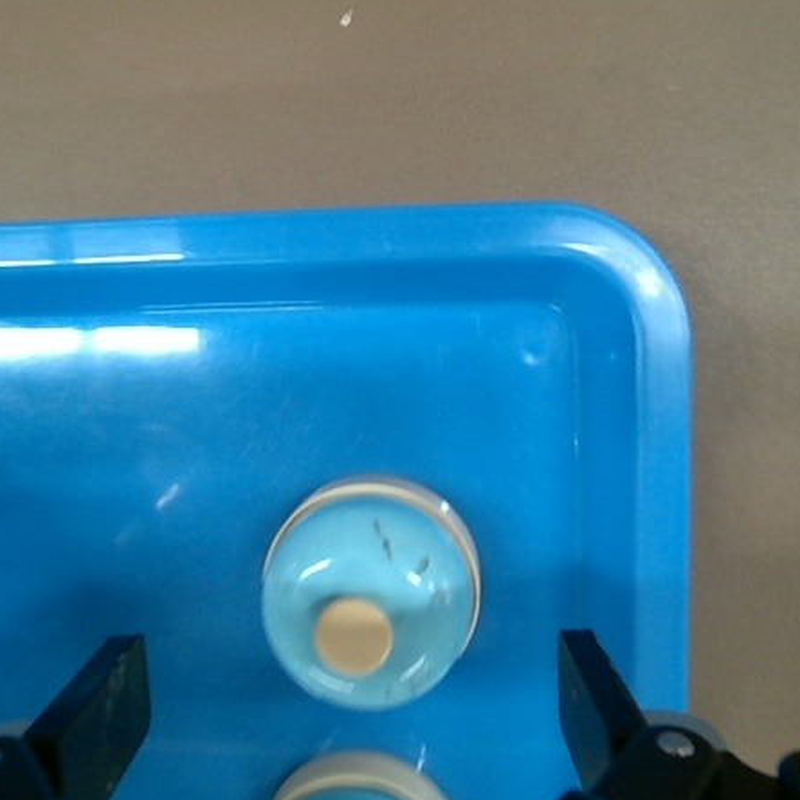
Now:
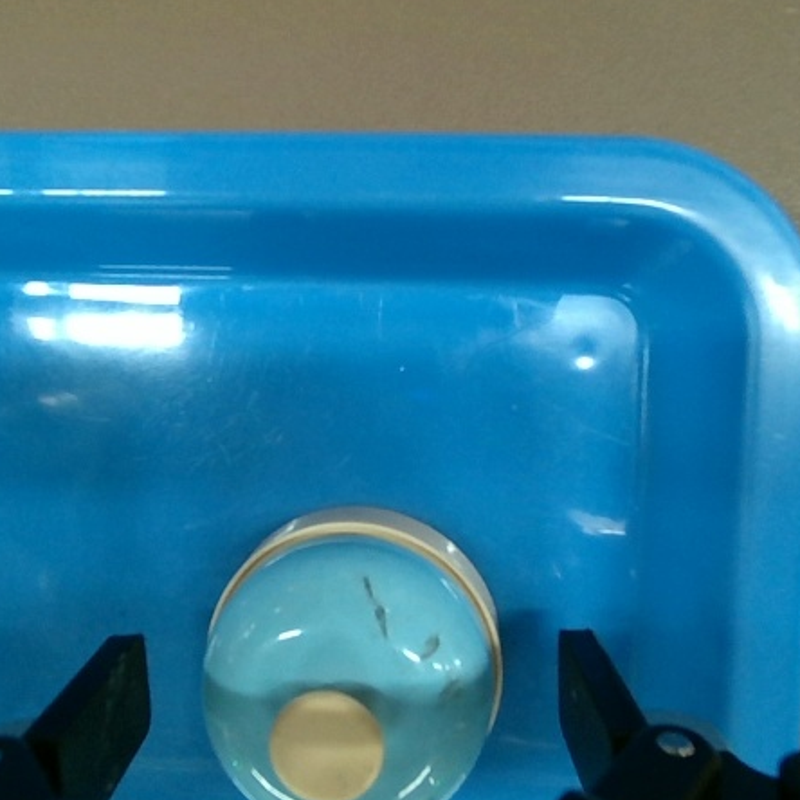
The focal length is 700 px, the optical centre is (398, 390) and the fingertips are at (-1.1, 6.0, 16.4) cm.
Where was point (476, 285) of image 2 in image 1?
[448, 306]
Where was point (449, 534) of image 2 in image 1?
[437, 489]
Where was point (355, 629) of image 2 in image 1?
[369, 556]
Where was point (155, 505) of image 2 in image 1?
[217, 481]
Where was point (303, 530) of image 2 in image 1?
[329, 492]
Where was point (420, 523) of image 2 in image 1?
[415, 482]
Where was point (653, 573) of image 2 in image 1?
[587, 518]
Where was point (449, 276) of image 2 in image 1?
[427, 301]
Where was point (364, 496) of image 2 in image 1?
[374, 465]
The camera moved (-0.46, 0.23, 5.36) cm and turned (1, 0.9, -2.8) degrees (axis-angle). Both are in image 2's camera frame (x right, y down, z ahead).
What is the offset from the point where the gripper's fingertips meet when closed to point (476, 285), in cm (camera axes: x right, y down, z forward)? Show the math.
Same point in image 1: (448, 306)
Lens distortion: small
With the camera's turn undone = (448, 306) rotated by (-1, -0.9, 2.8) degrees = (441, 321)
Parallax in y = 321 - 285 = 36 px
Pixels from centre = 321 - 390 = -69 px
Depth = (focal length * move down - pixels from centre * move ahead) / parallax = (700 * 0.23 - (-69) * 5.36) / 36 = (161 - (-369.84)) / 36 = 530.84 / 36 = 14.7 cm
Right of the camera = (x - centre x) * depth / focal length = (476 - 398) * 14.7 / 700 = 1.6 cm
Down from the camera = (y - centre y) * depth / focal length = (285 - 390) * 14.7 / 700 = -2.2 cm
Offset = (right, down, depth) - fingertips = (1.6, -2.2, 14.7) - (-1.1, 6.0, 16.4) = (2.7, -8.2, -1.7) cm
Would closing now pinch that exact spot? no
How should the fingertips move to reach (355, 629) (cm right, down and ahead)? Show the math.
Same point in image 1: (369, 556)
Lens distortion: small
With the camera's turn undone = (369, 556) rotated by (-1, -0.9, 2.8) degrees = (349, 567)
Parallax in y = 567 - 629 = -62 px
Pixels from centre = 567 - 390 = 177 px
Depth = (focal length * move down - pixels from centre * move ahead) / parallax = (700 * 0.23 - 177 * 5.36) / (-62) = (161 - 948.72) / (-62) = -787.72 / (-62) = 12.7 cm
Right of the camera = (x - centre x) * depth / focal length = (355 - 398) * 12.7 / 700 = -0.8 cm
Down from the camera = (y - centre y) * depth / focal length = (629 - 390) * 12.7 / 700 = 4.3 cm
Offset = (right, down, depth) - fingertips = (-0.8, 4.3, 12.7) - (-1.1, 6.0, 16.4) = (0.3, -1.7, -3.7) cm
Would closing now pinch that exact spot? no
